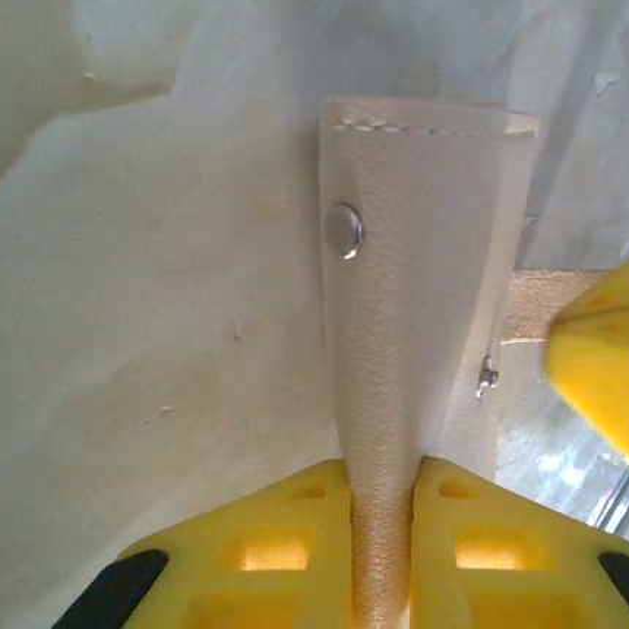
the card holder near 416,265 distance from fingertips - 1.7 inches
